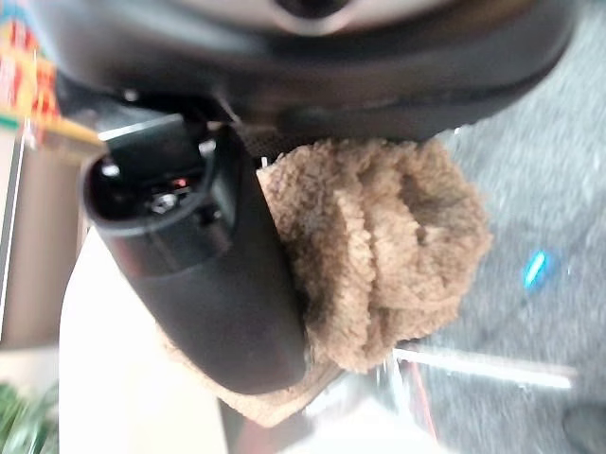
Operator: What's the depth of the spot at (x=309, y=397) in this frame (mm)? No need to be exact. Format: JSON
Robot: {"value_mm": 112}
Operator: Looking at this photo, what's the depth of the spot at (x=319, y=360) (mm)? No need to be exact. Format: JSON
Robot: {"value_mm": 93}
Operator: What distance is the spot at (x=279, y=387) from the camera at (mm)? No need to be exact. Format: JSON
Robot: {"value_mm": 89}
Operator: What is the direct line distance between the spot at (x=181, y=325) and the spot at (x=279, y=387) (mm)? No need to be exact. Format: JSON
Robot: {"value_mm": 40}
